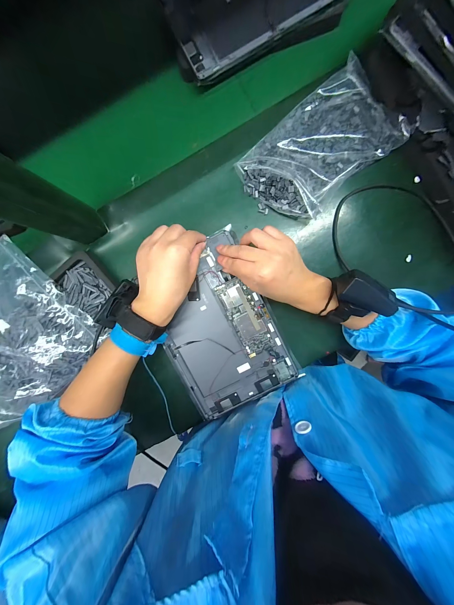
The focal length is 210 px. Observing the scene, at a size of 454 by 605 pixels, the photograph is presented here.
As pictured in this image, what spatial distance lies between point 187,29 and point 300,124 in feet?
0.680

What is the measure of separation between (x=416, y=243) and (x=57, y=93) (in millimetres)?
740

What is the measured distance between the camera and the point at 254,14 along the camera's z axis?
302 mm

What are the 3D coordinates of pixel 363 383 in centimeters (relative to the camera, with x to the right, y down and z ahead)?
(17.9, 10.6, 28.2)

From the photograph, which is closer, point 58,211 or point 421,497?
point 421,497

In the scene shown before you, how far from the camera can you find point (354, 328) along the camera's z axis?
31.1cm

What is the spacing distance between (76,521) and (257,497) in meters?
0.166

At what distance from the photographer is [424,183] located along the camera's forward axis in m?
0.330

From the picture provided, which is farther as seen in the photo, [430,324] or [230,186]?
[230,186]

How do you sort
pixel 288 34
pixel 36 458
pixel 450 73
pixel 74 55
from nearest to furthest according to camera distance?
1. pixel 36 458
2. pixel 450 73
3. pixel 288 34
4. pixel 74 55

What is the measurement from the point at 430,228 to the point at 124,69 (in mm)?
681

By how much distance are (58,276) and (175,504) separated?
34.5cm

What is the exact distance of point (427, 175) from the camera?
32.3 cm

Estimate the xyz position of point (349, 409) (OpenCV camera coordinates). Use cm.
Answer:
(14.9, 13.0, 26.0)

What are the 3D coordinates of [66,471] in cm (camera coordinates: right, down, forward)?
(-16.2, 17.1, 21.5)

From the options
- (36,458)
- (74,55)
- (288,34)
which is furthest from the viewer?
(74,55)

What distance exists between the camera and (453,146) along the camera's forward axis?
11.73 inches

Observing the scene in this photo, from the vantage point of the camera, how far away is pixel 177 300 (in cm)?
27.2

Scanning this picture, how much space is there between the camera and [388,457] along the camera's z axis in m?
0.201

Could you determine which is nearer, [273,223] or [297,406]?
[297,406]

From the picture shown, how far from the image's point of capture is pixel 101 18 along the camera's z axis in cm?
40.6

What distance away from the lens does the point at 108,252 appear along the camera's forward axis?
0.333 metres

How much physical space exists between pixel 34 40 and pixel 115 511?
734 mm
